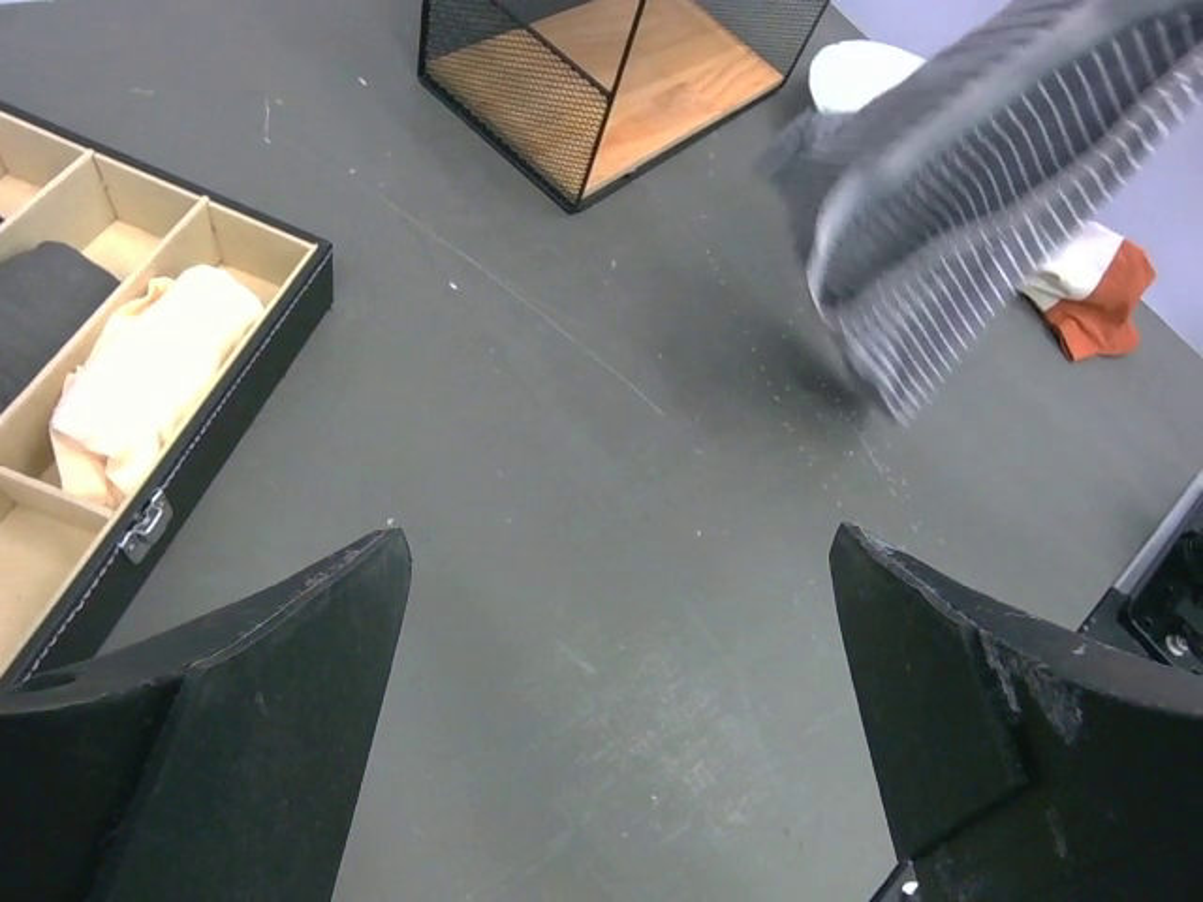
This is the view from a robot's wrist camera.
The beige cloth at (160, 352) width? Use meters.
0.050 meters
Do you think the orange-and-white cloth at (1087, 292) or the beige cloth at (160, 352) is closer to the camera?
The beige cloth
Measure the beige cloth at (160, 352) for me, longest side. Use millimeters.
115 millimeters
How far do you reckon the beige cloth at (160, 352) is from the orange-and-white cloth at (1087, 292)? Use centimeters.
64.7 centimeters
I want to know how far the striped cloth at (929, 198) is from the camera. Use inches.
13.9 inches
